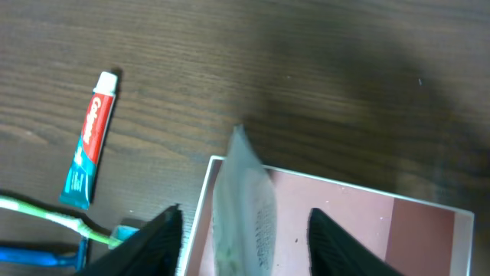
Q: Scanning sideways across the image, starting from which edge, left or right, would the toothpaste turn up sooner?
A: Left.
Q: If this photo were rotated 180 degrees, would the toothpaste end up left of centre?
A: No.
